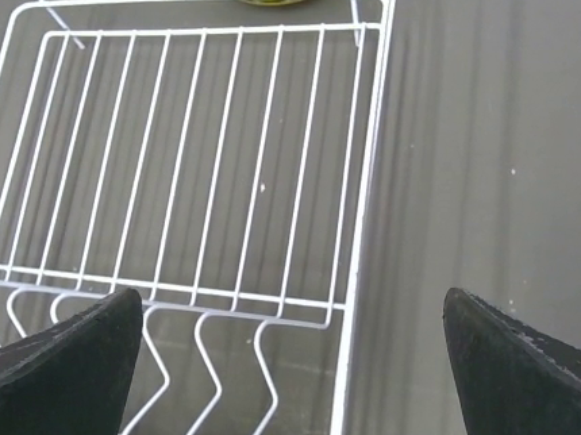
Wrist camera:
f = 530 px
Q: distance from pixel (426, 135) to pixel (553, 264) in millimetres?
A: 116 mm
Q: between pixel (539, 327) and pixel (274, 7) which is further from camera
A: pixel (274, 7)
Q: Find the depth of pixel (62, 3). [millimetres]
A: 435 mm
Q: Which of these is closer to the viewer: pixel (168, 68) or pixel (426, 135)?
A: pixel (426, 135)
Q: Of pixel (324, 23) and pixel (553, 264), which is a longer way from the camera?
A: pixel (324, 23)
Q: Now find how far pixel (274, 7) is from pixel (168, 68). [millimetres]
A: 96 mm
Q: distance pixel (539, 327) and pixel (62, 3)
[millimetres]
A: 430 mm
